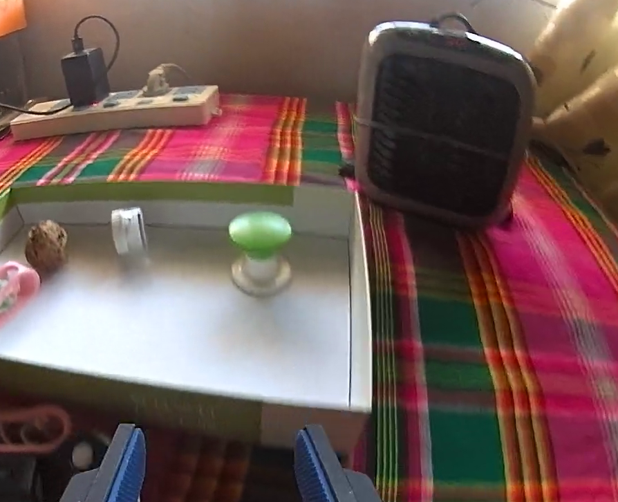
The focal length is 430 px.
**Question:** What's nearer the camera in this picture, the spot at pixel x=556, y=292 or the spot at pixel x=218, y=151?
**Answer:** The spot at pixel x=556, y=292.

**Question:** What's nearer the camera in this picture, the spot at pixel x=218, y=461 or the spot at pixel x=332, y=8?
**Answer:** The spot at pixel x=218, y=461.

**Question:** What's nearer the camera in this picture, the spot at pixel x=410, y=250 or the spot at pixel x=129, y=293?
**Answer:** The spot at pixel x=129, y=293.

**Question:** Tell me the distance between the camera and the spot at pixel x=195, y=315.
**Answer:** ~20.8cm.

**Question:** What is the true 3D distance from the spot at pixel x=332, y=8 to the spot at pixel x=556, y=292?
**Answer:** ~44.3cm.

